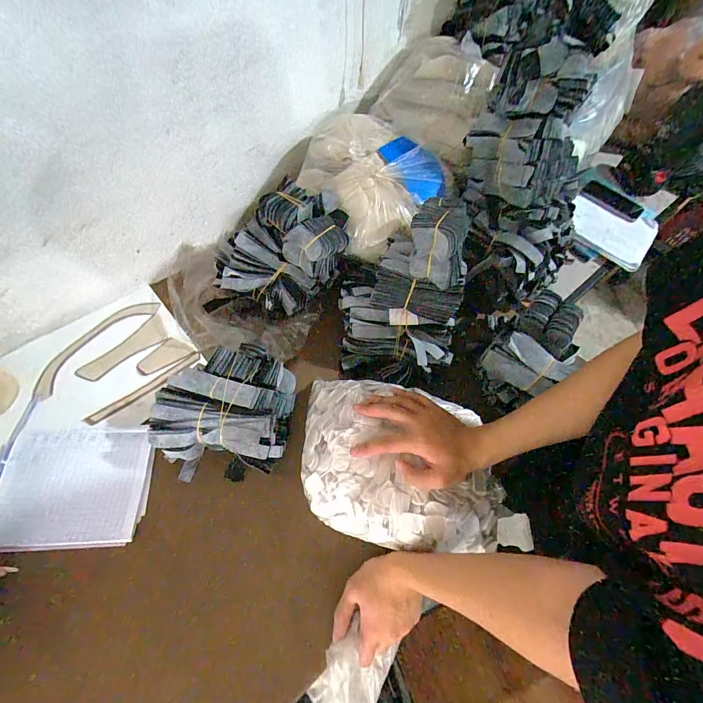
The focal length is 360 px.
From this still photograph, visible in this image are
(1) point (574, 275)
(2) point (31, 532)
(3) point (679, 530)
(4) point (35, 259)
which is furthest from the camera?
(1) point (574, 275)

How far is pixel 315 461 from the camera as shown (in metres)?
0.50

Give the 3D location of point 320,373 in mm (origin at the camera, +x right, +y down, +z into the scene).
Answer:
(-59, 41, 679)

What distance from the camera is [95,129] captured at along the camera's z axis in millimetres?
550

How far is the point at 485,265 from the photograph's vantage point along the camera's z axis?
67.4 centimetres

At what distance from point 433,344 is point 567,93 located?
0.43m

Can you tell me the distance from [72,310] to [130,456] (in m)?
0.33

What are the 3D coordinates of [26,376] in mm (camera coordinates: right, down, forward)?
(-567, 43, 630)

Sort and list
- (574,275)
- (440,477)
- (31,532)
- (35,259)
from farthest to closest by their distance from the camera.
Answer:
(574,275)
(35,259)
(31,532)
(440,477)

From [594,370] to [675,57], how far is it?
1.05 m

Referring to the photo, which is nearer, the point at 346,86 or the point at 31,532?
the point at 31,532

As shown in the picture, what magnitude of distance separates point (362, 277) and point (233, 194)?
347mm

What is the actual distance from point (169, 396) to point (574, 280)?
88.4 centimetres

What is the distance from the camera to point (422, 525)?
452 millimetres

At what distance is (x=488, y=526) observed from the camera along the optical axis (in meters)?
0.51

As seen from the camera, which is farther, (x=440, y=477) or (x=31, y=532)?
(x=31, y=532)

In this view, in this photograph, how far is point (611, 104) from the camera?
83.0cm

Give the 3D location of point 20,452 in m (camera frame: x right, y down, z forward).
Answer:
(-0.508, 0.155, 0.554)

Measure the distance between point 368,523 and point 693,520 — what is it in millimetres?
339

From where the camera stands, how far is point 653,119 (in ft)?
3.03

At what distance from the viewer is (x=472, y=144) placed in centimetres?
64.3

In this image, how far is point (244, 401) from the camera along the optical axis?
520mm

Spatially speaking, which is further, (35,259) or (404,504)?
(35,259)
